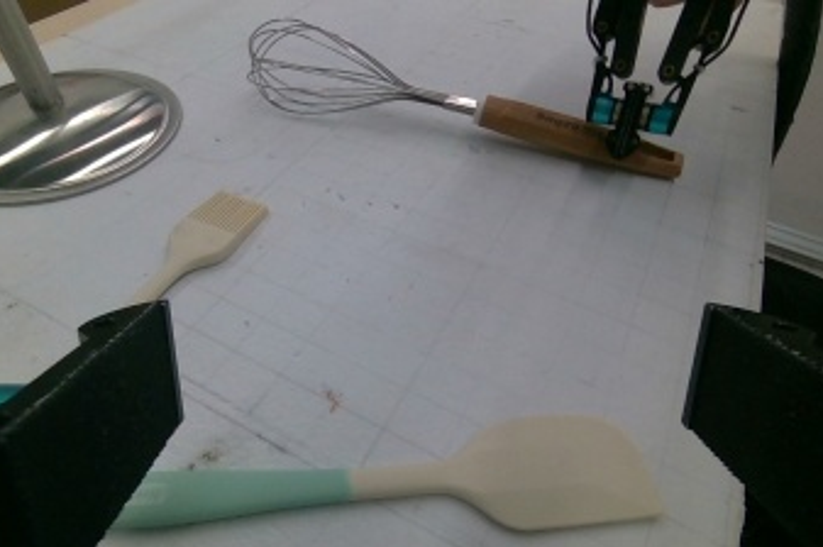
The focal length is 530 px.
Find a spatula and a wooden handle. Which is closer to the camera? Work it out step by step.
Spatula: pixel (208, 235), depth ≈ 25.9 cm
Wooden handle: pixel (553, 130), depth ≈ 30.7 cm
Compare the depths: 25.9 < 30.7
Answer: spatula
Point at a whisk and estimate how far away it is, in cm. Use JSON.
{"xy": [316, 74], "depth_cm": 38.2}
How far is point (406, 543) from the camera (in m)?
0.172
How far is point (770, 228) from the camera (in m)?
1.230
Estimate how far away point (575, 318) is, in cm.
23.7
